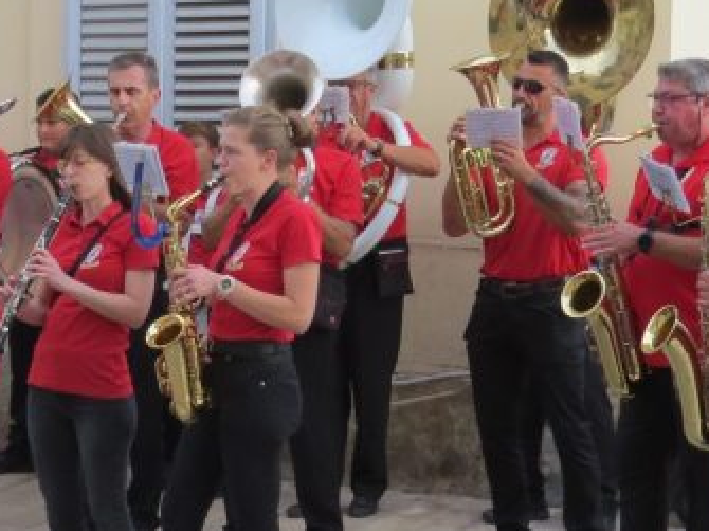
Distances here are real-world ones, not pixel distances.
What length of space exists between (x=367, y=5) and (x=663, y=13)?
1.24 meters

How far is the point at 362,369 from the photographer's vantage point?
8345mm

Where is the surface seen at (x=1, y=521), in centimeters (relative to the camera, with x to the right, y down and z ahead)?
(-147, 107, 845)

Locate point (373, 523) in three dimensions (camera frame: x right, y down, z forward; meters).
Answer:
(0.08, 1.06, 8.45)

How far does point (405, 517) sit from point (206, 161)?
1.70 metres

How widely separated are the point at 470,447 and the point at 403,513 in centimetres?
48

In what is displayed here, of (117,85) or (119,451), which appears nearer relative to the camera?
(119,451)

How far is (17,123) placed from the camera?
396 inches

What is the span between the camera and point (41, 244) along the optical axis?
6310mm

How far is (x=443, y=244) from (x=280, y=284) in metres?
3.31

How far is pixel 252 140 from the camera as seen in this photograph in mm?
6006

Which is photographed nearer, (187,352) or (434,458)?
(187,352)

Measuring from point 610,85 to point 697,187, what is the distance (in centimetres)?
212

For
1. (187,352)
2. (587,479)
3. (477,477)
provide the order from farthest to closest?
(477,477)
(587,479)
(187,352)

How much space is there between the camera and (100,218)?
20.6ft

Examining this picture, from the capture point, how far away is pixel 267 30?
31.8 ft

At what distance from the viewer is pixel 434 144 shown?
916 centimetres

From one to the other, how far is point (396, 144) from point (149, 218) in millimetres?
2286

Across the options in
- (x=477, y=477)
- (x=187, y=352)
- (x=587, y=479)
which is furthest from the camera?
(x=477, y=477)

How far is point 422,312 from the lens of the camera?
366 inches

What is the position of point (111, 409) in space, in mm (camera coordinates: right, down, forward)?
(-748, 444, 6271)

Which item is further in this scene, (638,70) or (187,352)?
(638,70)

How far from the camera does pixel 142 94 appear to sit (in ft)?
25.1
